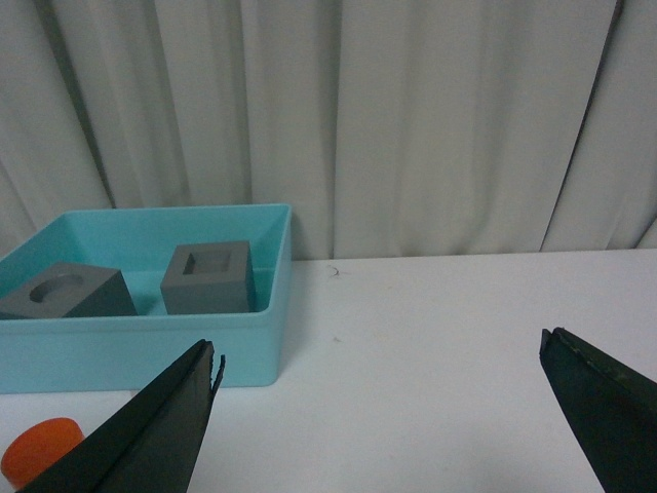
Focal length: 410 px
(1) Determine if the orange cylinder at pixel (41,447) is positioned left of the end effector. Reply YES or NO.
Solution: YES
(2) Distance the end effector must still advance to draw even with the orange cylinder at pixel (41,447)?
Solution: Still 99 millimeters.
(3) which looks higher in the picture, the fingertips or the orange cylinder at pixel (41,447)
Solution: The fingertips are higher in the picture.
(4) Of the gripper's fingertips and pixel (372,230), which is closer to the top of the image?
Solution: Pixel (372,230) is nearer the top of the image than the gripper's fingertips.
